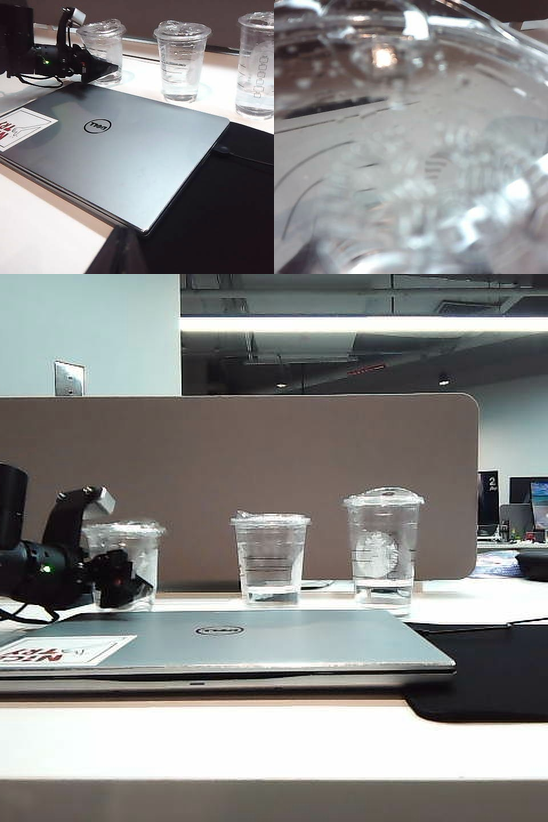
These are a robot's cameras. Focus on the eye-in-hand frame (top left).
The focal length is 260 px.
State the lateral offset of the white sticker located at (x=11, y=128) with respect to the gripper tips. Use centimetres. left: 19.7
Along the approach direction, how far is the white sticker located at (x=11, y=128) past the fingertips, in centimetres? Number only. 26.3
